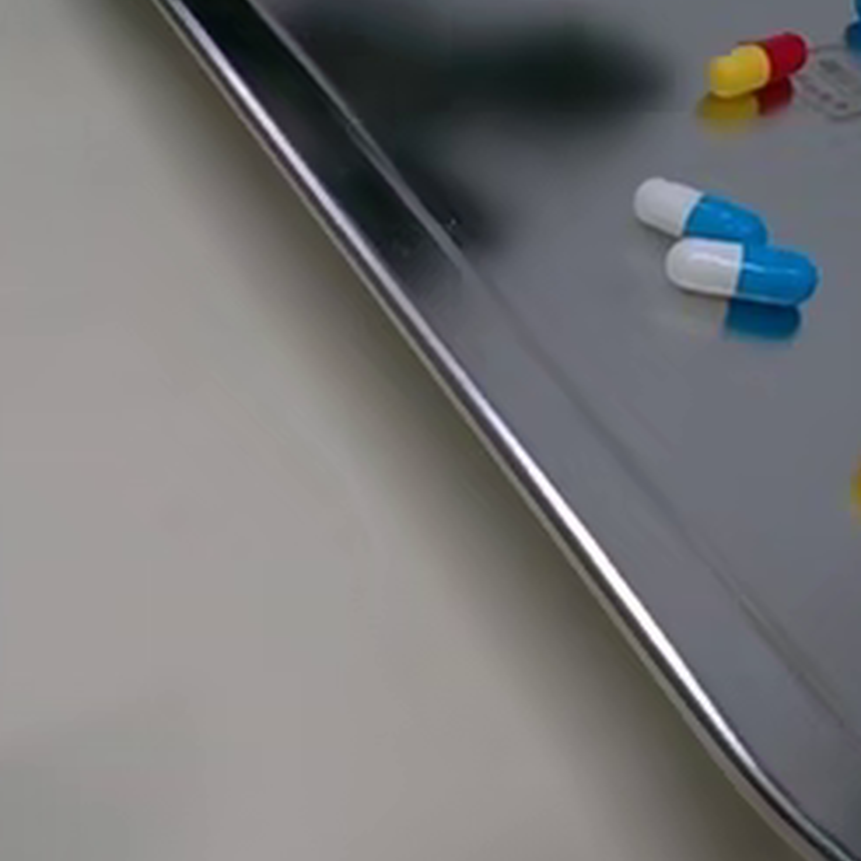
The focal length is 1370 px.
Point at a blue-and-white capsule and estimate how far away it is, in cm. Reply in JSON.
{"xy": [677, 208], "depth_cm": 20.3}
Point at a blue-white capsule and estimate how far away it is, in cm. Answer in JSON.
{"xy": [708, 267], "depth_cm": 19.5}
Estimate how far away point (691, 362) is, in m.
0.20
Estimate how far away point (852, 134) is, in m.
0.23
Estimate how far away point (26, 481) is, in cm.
17.2
